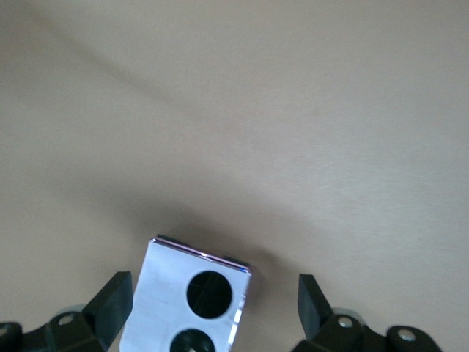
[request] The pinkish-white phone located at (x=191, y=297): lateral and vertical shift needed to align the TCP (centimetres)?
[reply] 2cm left and 2cm down
